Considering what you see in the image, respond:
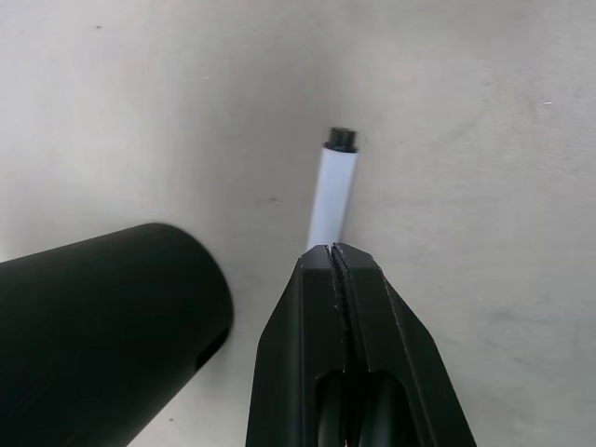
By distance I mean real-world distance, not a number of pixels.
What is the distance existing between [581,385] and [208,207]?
0.406ft

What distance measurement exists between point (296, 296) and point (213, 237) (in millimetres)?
74

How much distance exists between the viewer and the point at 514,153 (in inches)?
3.38

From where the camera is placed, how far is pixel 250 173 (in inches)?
4.69

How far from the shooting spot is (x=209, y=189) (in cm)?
12.9

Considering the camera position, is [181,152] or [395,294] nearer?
[395,294]

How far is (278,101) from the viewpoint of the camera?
10.7cm

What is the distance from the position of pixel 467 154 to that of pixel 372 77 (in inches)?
1.21

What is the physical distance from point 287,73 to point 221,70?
0.023m

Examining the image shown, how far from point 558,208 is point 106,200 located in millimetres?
160

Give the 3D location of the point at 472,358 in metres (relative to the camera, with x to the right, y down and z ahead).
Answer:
(0.050, 0.038, 0.104)

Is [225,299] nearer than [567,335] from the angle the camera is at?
No

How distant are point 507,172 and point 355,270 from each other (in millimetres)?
47

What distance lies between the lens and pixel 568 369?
95 mm

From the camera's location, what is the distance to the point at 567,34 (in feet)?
0.249

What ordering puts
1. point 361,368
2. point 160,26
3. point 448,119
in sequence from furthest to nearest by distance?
1. point 160,26
2. point 448,119
3. point 361,368

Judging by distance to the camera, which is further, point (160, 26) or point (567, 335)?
point (160, 26)

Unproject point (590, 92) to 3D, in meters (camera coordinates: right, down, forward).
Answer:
(0.063, -0.029, 0.077)

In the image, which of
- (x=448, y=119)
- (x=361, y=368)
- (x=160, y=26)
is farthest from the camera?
(x=160, y=26)

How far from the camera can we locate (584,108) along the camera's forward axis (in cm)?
7.9

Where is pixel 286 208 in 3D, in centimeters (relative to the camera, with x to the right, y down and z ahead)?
(-0.3, -0.5, 11.7)

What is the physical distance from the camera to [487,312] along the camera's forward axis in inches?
3.89

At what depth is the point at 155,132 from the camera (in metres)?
0.133
